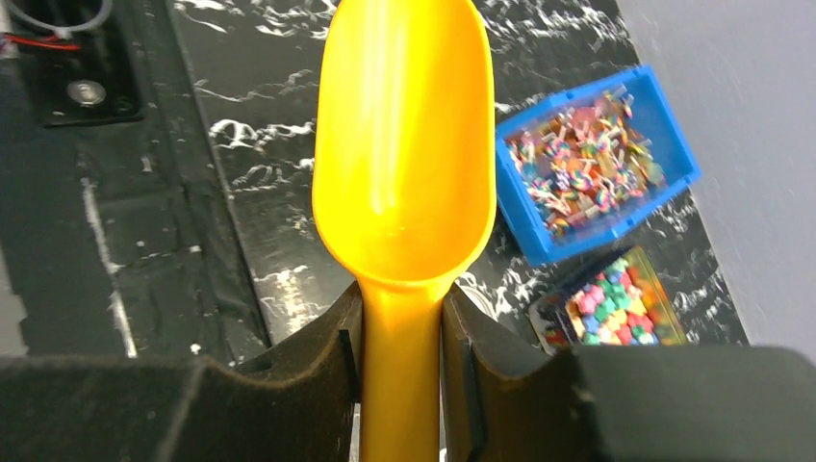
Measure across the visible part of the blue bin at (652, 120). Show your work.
Actual size ≈ 15.2 cm
Edges: (555, 94), (622, 235)
Size in pixels = sqrt((622 - 555)^2 + (235 - 94)^2) = 156 px
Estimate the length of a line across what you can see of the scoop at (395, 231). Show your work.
Actual size ≈ 5.2 cm
Edges: (318, 231), (489, 231)
Size in pixels = 489 - 318 = 171 px
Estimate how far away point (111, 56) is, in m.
0.333
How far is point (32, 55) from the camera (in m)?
0.309
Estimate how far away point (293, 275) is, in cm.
36.3
